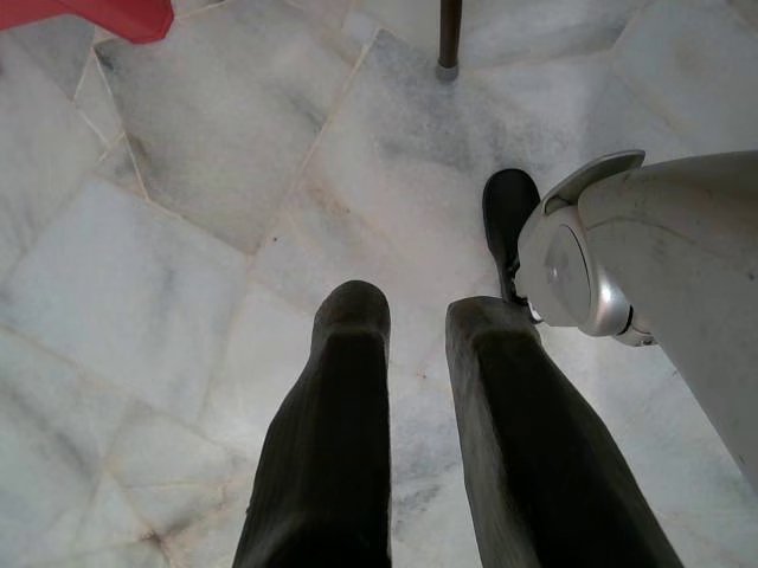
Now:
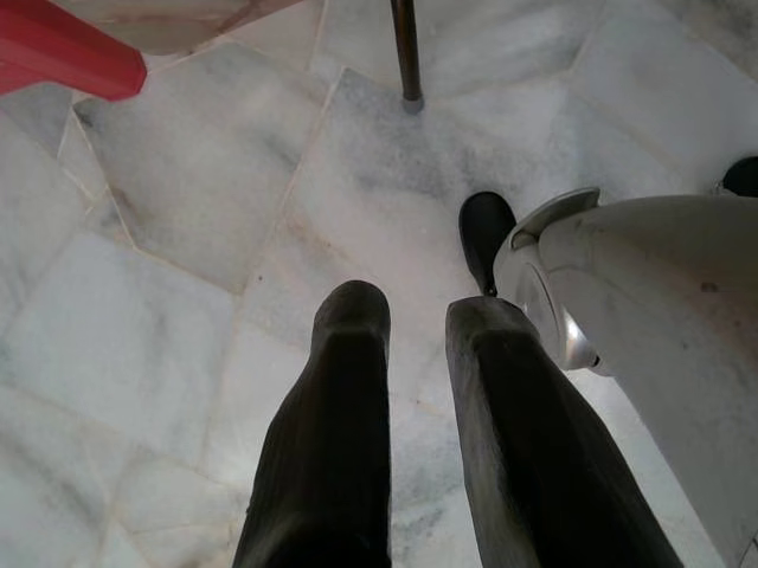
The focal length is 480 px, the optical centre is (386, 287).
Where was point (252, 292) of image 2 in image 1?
[266, 254]
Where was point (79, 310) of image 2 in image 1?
[86, 259]
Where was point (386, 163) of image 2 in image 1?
[414, 132]
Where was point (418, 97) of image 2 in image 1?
[454, 65]
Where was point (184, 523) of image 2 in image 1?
[178, 482]
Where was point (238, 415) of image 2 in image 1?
[241, 378]
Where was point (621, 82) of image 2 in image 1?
[662, 66]
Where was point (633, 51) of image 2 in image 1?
[677, 35]
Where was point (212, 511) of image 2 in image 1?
[207, 472]
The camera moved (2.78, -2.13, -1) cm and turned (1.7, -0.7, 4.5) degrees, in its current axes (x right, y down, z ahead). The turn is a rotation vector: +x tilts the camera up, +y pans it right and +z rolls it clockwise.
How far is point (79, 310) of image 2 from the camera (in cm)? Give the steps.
Same point in image 1: (86, 259)
Lens distortion: small
Without the rotation = (86, 259) rotated by (-1.7, 0.7, -4.5) degrees = (94, 297)
Disparity in x = 94 − 79 = 15 px
Pixels from centre = 94 − 386 = -292 px
Depth = (focal length × move right − pixels from centre × move ahead) ÷ disparity = (480 × 2.78 − (-292) × (-1)) ÷ 15 = (1334.4 − 292) ÷ 15 = 1042.4 ÷ 15 = 69.5 cm
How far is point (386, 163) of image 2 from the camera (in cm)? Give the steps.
Same point in image 1: (414, 132)
Lens distortion: small
Without the rotation = (414, 132) rotated by (-1.7, 0.7, -4.5) degrees = (408, 146)
Disparity in x = 408 − 386 = 22 px
Pixels from centre = 408 − 386 = 22 px
Depth = (focal length × move right − pixels from centre × move ahead) ÷ disparity = (480 × 2.78 − 22 × (-1)) ÷ 22 = (1334.4 − (-22)) ÷ 22 = 1356.4 ÷ 22 = 61.7 cm
